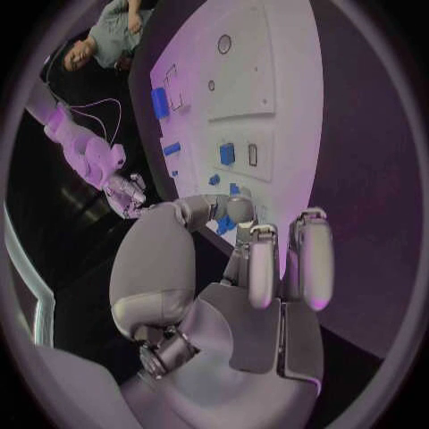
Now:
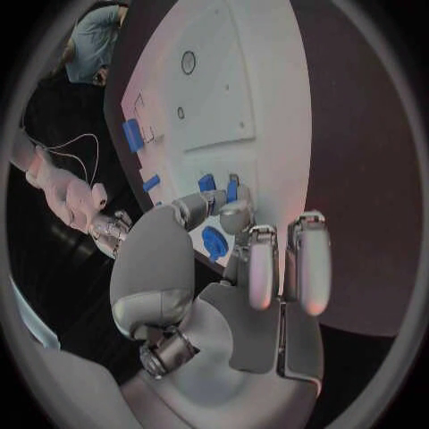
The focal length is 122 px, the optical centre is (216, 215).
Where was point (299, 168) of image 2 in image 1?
[310, 146]
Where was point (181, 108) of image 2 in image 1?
[213, 81]
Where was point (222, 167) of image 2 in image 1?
[242, 137]
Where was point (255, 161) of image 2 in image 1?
[272, 135]
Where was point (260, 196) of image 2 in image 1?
[274, 168]
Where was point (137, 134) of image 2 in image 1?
[163, 102]
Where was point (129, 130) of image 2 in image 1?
[156, 98]
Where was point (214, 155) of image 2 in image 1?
[236, 126]
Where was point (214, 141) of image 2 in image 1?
[238, 113]
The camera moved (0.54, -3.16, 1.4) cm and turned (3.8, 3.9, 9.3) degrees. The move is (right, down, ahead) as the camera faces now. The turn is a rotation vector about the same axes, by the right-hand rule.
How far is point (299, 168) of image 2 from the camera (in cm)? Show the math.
Match in image 1: (310, 146)
Lens distortion: too large to triangulate
Depth by eye: about 9.5 cm
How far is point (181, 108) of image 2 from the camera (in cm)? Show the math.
Match in image 1: (213, 81)
Lens distortion: too large to triangulate
Depth by eye: about 12.8 cm
